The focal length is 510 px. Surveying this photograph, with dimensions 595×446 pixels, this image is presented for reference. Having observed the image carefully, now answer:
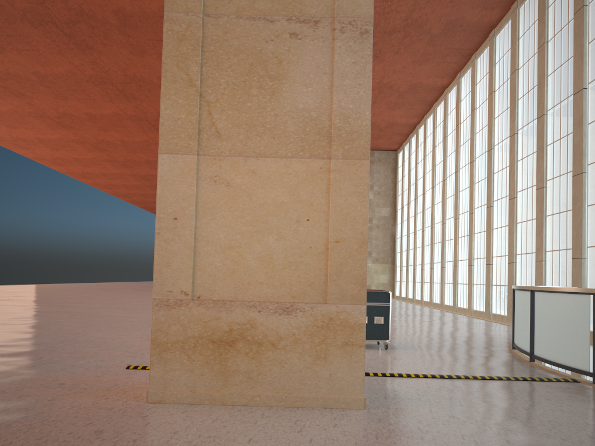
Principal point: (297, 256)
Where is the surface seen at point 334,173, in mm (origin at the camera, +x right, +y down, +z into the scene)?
(526, -1181, 7332)

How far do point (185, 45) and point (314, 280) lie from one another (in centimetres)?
386

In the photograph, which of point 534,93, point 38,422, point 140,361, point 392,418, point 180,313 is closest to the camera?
point 38,422

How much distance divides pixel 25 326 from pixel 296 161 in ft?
42.5

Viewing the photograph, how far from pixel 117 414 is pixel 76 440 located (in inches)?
40.8

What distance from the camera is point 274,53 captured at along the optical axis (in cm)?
743

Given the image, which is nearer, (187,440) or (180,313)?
(187,440)

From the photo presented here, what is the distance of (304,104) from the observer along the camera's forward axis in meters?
7.40

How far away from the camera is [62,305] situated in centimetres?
2701

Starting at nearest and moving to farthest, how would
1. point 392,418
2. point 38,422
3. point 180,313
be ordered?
point 38,422 → point 392,418 → point 180,313

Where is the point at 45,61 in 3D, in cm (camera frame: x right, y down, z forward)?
(-1877, -1454, 3823)

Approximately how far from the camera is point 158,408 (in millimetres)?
6899

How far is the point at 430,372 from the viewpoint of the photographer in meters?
10.2

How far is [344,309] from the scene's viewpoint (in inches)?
286

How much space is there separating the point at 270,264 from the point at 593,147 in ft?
61.0

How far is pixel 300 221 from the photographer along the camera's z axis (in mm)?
7335

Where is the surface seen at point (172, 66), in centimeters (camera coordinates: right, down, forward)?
(-180, -274, 739)

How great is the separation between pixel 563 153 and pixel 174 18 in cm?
2066

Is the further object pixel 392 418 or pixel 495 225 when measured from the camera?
pixel 495 225

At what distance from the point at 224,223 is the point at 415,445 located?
3842 millimetres

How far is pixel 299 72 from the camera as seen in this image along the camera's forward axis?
24.4ft

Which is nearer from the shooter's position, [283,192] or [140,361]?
[283,192]

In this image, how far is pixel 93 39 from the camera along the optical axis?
113 ft
